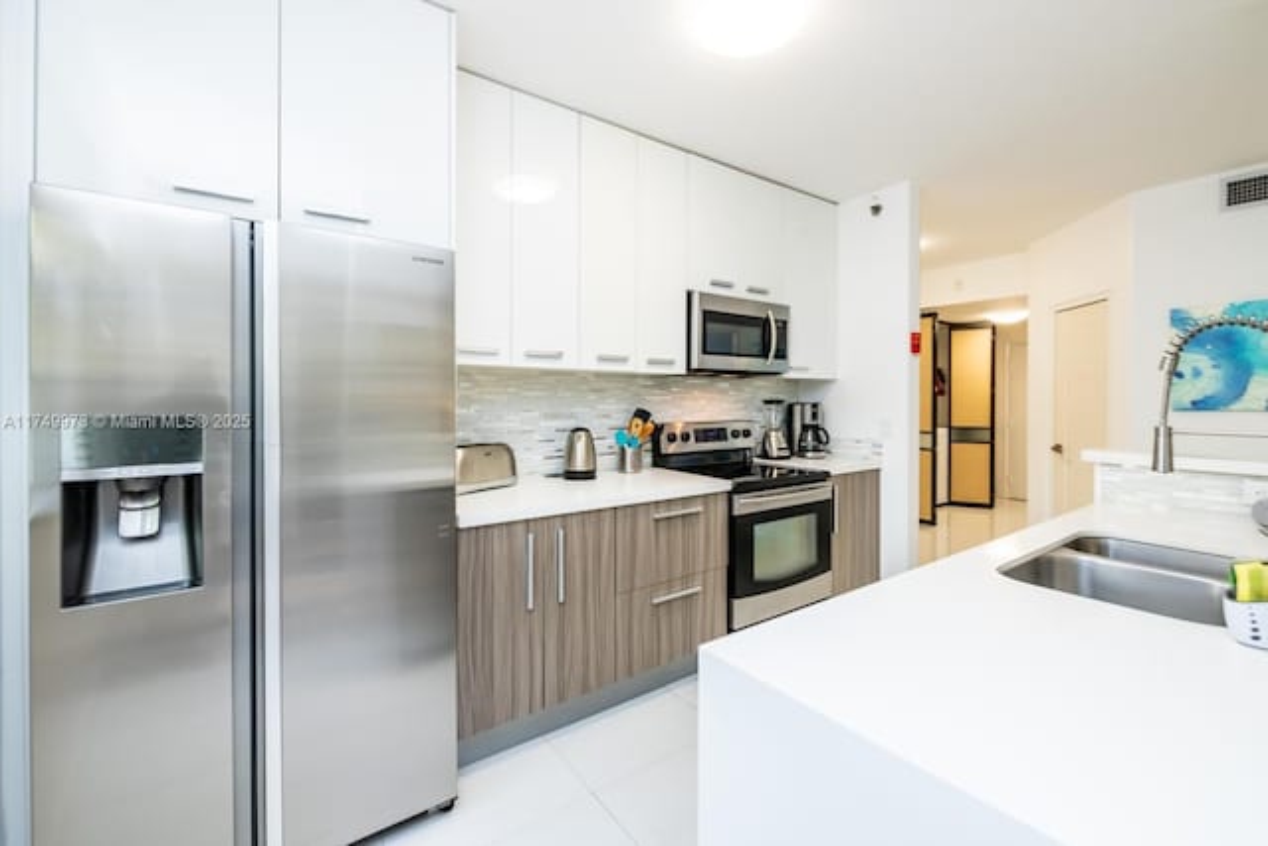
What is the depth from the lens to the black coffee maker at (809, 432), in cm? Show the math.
Opposite edges: (809, 401), (809, 455)
Actual span across the line of sight: about 34.5 cm
Span in pixels = 455 - 401 = 54 px
Focal length: about 550 px
Depth = focal length * actual span / span in pixels = 550 * 34.5 / 54 = 351.4 cm
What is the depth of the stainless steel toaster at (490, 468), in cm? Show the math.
Opposite edges: (455, 468), (517, 468)
Actual span across the line of sight: about 24.5 cm
Span in pixels = 517 - 455 = 62 px
Depth = focal length * actual span / span in pixels = 550 * 24.5 / 62 = 217.3 cm
